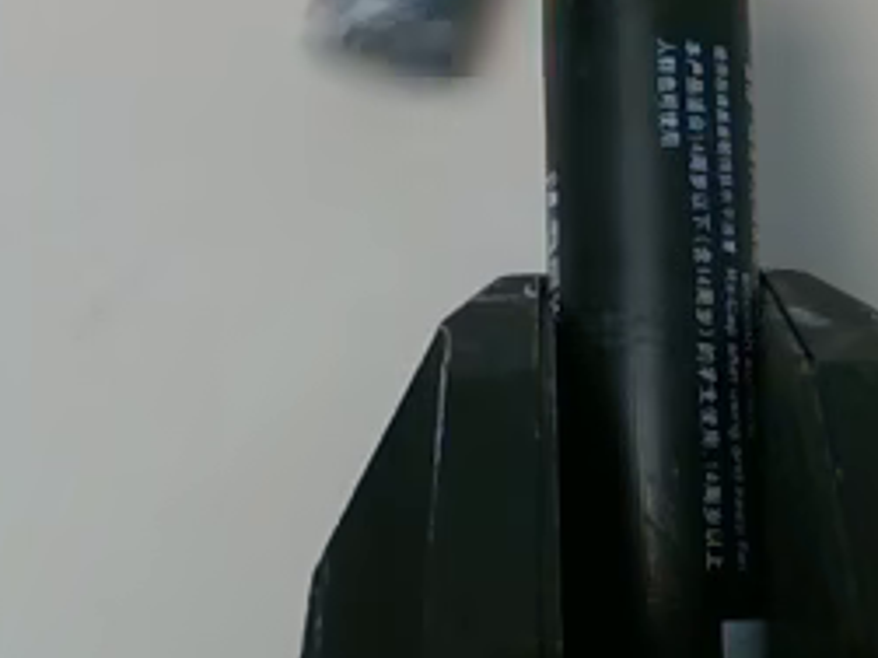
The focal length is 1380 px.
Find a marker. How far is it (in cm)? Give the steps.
Pixel: (652, 243)
Opposite edges: (549, 271), (752, 263)
Size in pixels = √((752 − 549)² + (271 − 263)²) = 203 px
Actual size ≈ 1.6 cm
Depth = focal length × actual size / size in pixels = 1380 × 1.6 / 203 = 10.9 cm
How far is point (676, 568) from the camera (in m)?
0.10
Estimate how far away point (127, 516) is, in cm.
18.2
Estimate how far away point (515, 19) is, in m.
0.20
